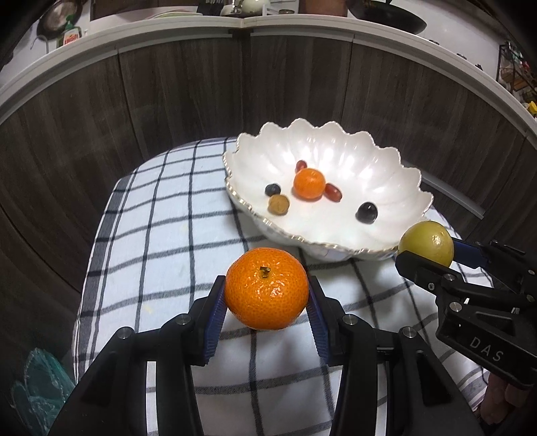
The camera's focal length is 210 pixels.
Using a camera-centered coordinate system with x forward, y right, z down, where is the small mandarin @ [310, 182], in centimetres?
(26.4, 5.9, -6.1)
